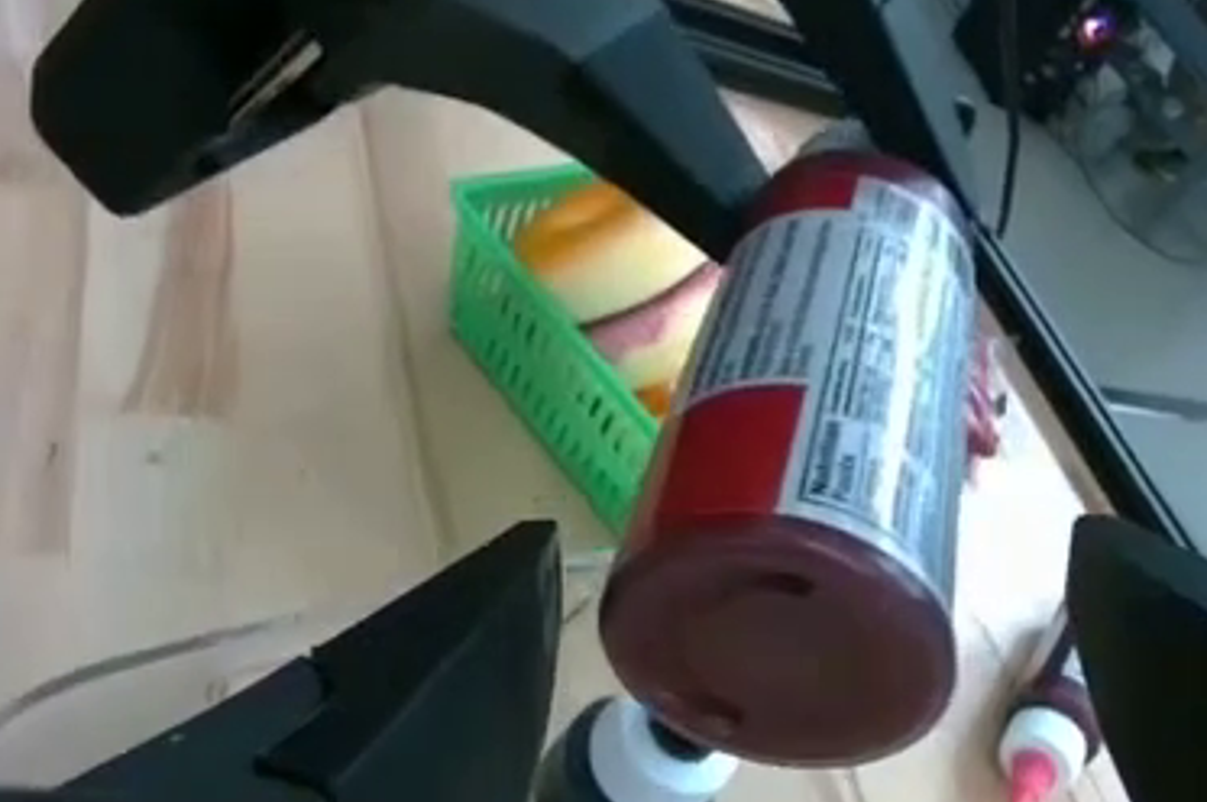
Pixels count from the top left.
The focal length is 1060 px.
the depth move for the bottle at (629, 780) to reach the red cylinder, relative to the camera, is closer
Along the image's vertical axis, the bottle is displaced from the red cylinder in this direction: down.
